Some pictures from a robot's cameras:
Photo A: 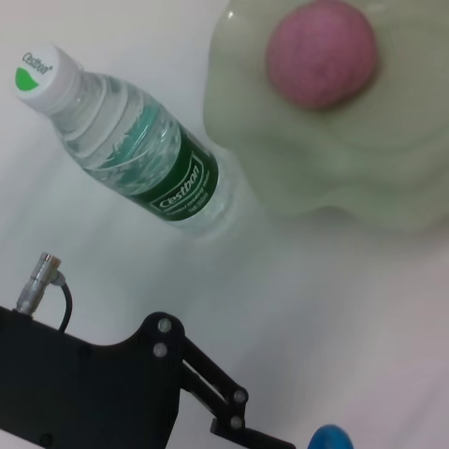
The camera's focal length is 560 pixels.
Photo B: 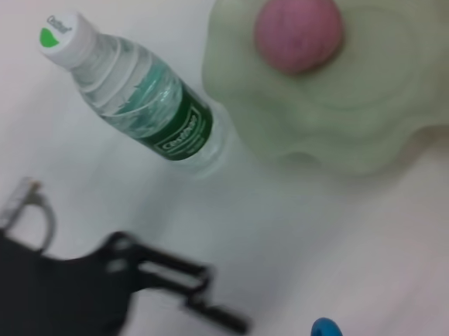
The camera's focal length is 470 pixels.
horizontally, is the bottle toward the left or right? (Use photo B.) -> left
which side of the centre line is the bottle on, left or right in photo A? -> left
